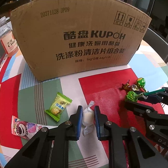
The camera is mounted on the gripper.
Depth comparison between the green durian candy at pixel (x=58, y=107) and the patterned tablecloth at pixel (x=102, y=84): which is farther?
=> the patterned tablecloth
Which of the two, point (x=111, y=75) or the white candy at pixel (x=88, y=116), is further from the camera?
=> point (x=111, y=75)
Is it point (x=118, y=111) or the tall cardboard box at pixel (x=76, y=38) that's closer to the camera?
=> That would be the tall cardboard box at pixel (x=76, y=38).
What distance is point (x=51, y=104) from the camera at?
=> 5.2 inches.
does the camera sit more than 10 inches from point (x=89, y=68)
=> Nope
